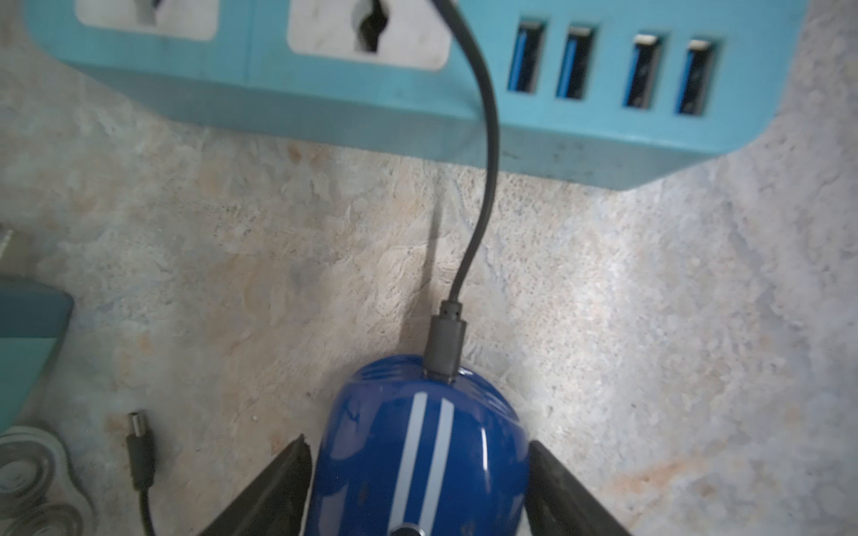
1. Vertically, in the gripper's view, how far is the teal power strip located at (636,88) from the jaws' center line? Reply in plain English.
Go 9.3 cm up.
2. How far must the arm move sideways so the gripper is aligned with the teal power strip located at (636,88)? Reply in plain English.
About 4.4 cm right, I think.
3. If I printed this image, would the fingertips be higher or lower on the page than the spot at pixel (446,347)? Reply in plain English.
The fingertips are lower in the image.
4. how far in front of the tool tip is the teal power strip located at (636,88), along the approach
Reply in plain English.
About 0.8 cm along the axis.
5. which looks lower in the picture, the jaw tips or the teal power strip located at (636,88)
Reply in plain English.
In the picture, the jaw tips appear lower than the teal power strip located at (636,88).
